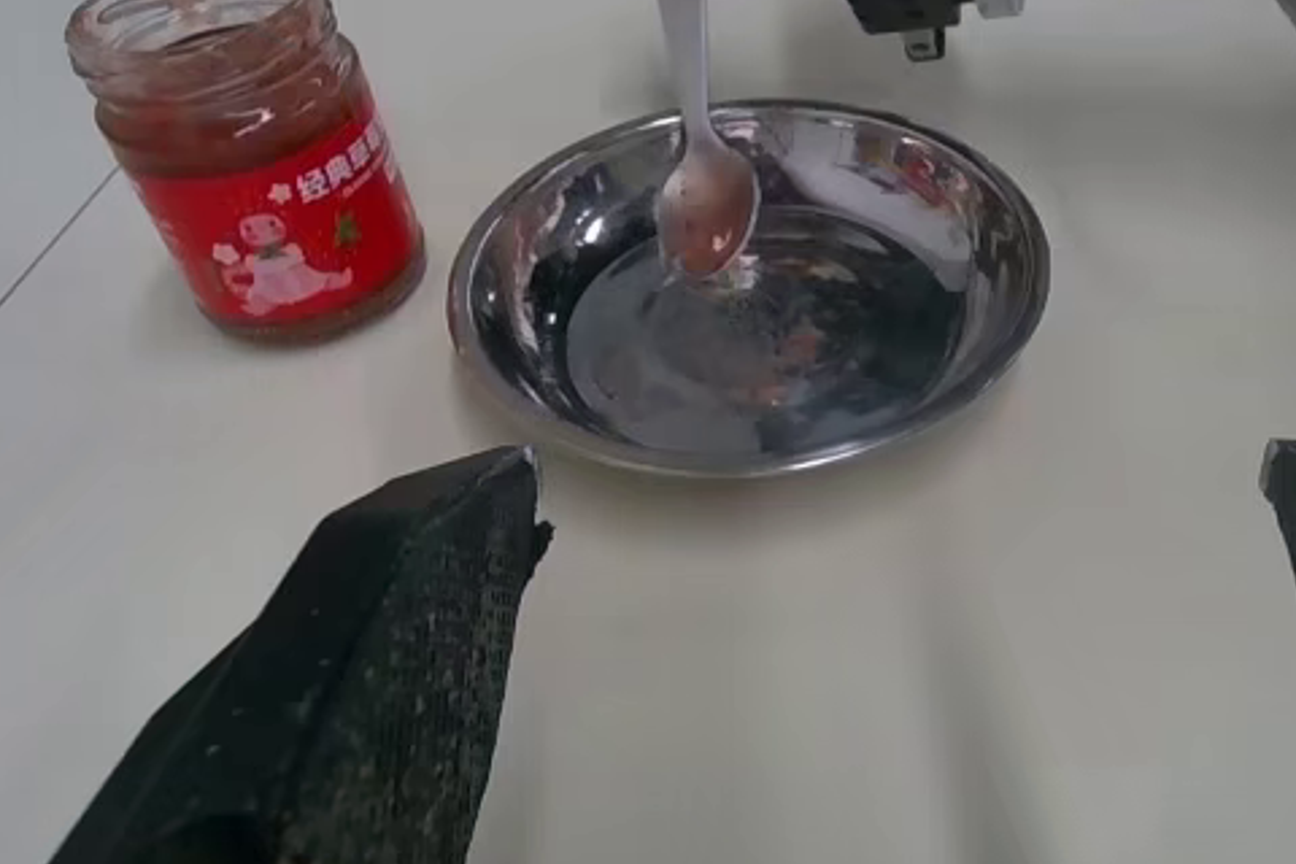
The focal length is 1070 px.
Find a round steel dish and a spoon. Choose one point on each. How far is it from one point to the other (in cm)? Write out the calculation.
Round steel dish: at (978, 352), depth ≈ 23.0 cm
Spoon: at (700, 160), depth ≈ 28.8 cm
Difference across the image ≈ 8.5 cm
Depth difference = 28.8 − 23.0 = 5.8 cm
Distance = √(difference across the image² + depth difference²) = √(8.5² + 5.8²) = 10.3 cm
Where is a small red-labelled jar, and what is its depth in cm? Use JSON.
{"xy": [244, 144], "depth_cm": 23.4}
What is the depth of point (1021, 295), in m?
0.234
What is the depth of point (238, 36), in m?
0.230
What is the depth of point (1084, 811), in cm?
17.8
